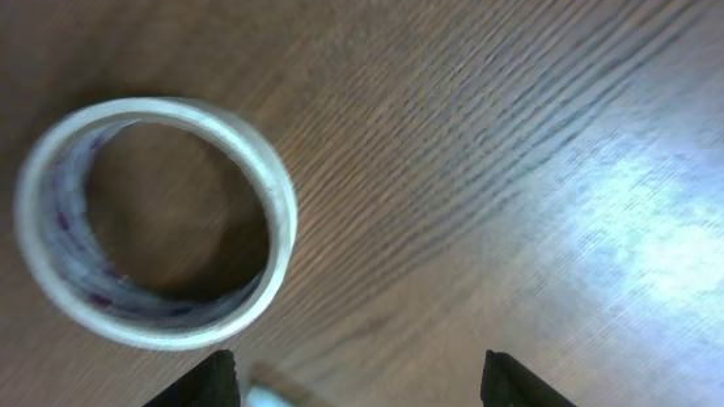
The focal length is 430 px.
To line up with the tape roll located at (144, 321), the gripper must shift left.
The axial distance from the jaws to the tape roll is 0.056 m.
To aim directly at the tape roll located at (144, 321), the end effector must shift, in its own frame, down.
